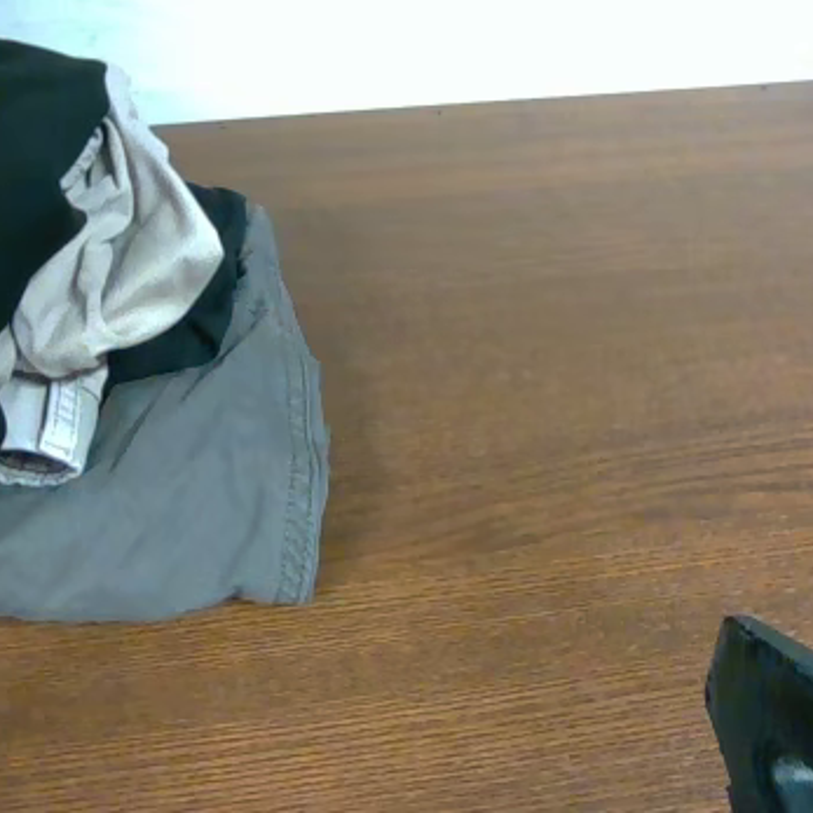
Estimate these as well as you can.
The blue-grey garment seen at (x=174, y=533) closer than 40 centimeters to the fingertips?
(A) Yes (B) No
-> (A)
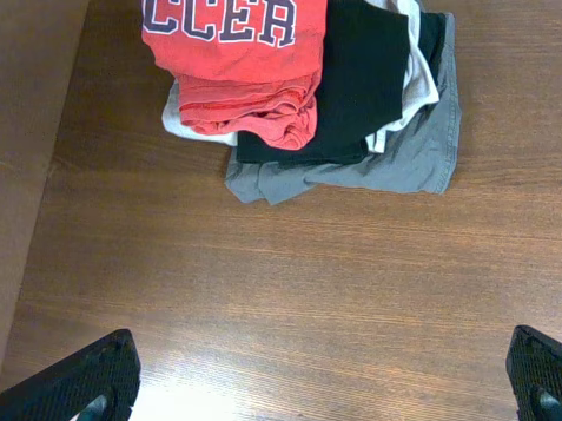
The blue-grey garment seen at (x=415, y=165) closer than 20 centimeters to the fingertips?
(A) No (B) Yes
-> (A)
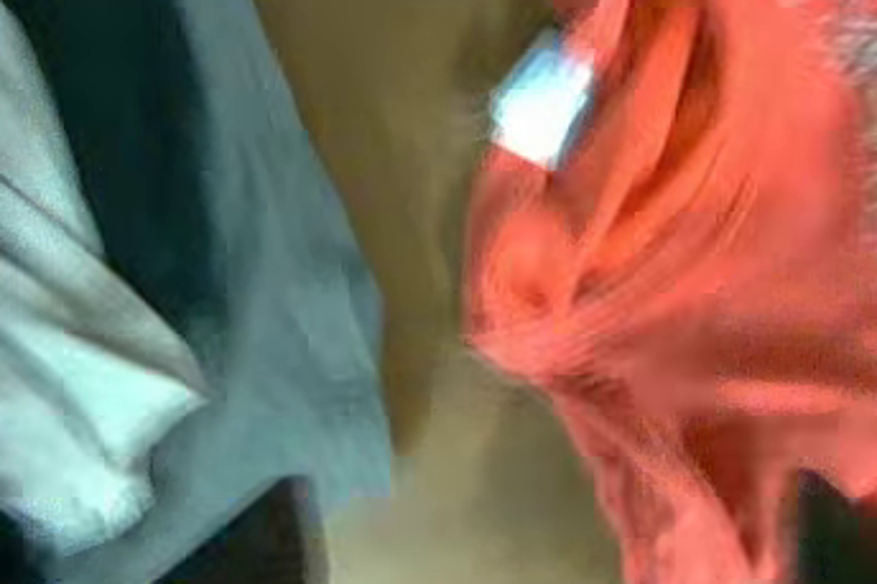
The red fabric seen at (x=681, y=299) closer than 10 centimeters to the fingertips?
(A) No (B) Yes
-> (A)
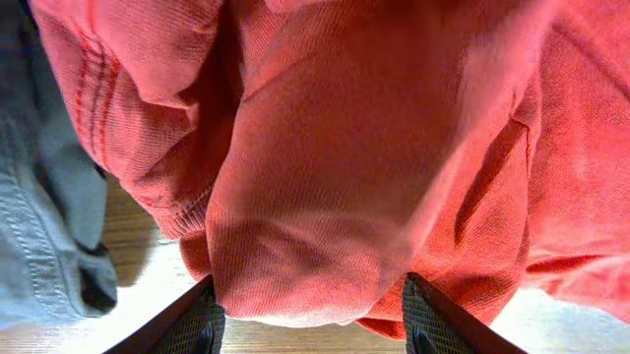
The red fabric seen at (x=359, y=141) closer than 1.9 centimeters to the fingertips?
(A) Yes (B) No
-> (B)
